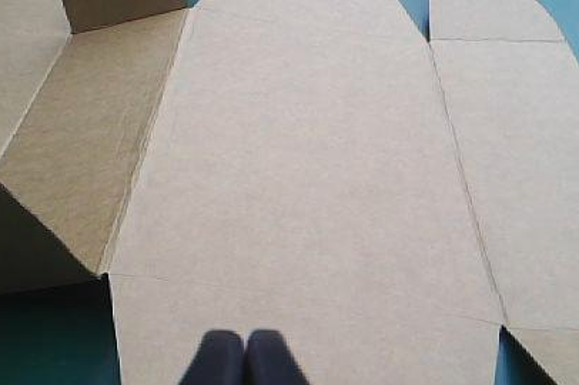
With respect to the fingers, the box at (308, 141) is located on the right.
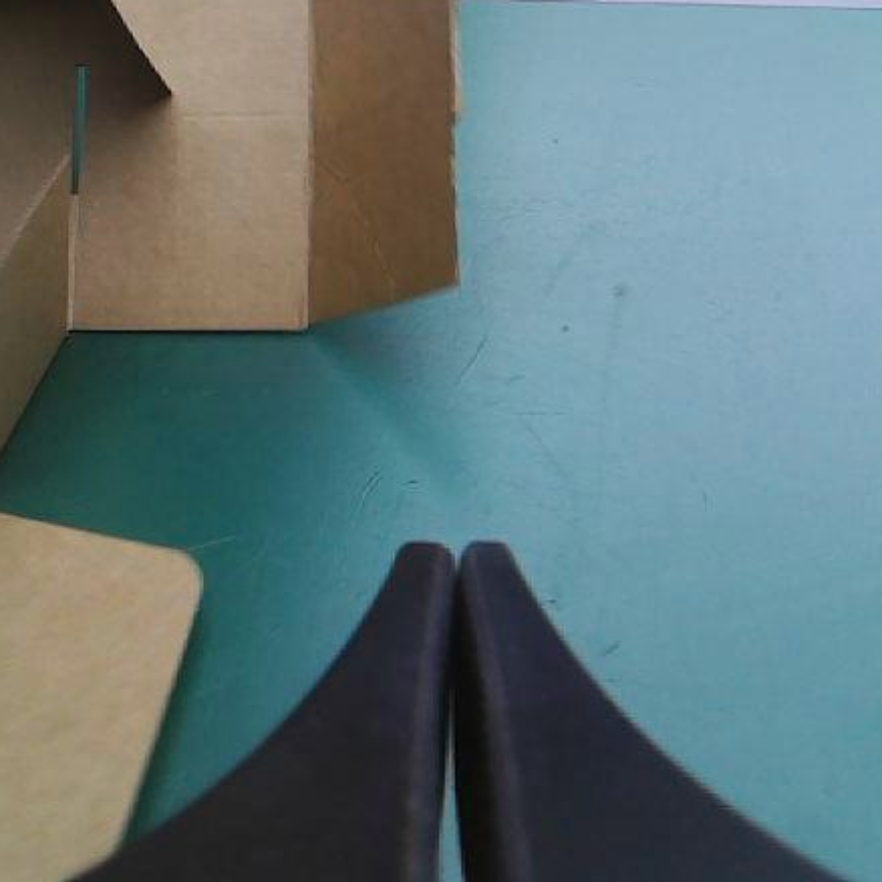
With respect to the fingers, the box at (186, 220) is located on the left.
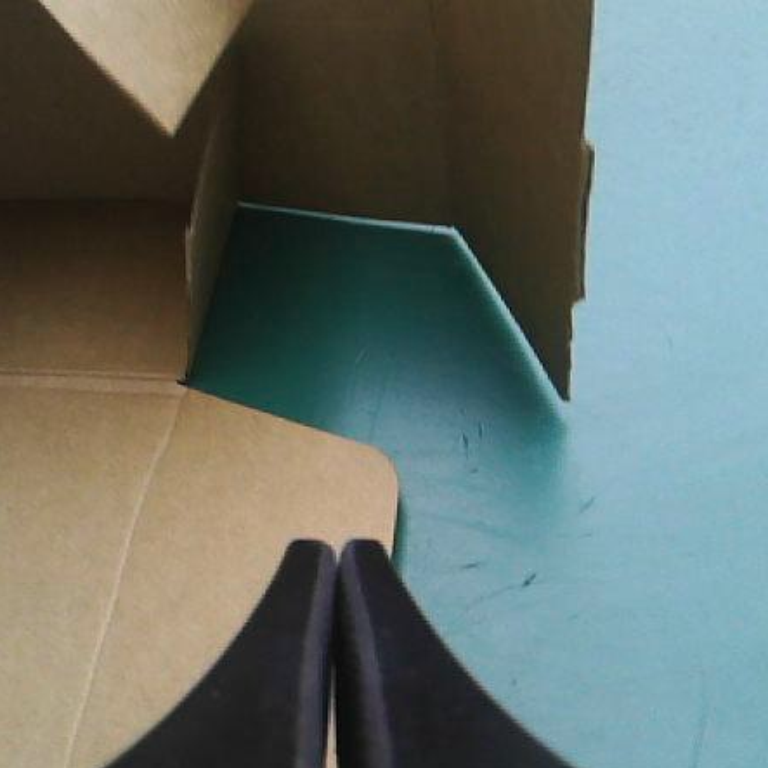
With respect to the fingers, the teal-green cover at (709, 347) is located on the right.
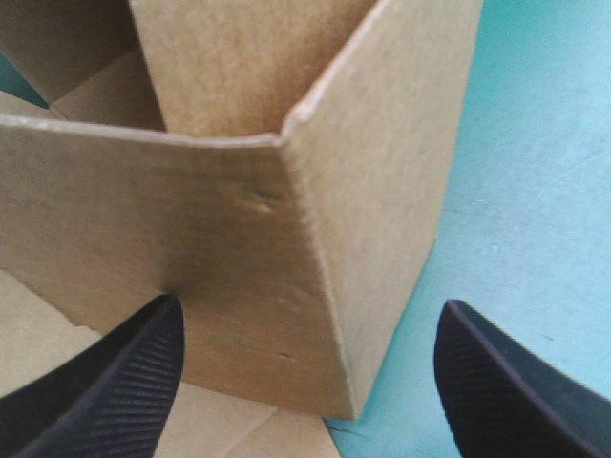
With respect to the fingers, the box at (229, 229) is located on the left.
